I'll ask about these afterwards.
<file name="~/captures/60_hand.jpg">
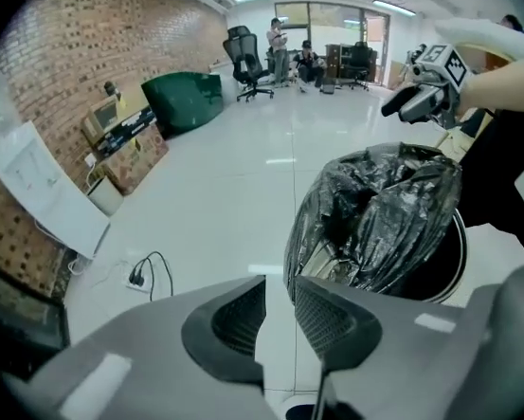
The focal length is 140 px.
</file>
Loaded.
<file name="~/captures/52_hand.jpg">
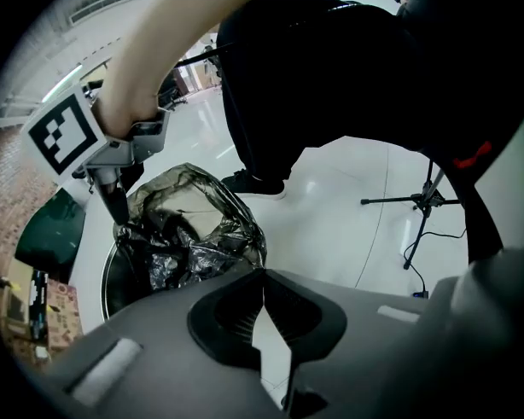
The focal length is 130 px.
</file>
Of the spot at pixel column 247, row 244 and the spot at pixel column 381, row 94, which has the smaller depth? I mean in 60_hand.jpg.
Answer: The spot at pixel column 247, row 244.
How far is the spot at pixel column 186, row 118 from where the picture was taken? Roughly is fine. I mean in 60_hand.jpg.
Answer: 1.4 m.
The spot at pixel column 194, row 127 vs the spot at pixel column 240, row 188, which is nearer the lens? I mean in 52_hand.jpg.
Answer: The spot at pixel column 240, row 188.
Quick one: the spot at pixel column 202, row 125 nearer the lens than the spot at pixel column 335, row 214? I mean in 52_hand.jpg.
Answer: Nope.
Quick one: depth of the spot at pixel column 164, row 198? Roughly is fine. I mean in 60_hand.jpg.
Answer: 0.8 m.
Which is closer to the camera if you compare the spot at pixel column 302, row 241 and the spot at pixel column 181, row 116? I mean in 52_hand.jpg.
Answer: The spot at pixel column 302, row 241.
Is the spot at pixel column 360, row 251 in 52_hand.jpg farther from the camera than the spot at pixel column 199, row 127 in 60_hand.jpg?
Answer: Nope.
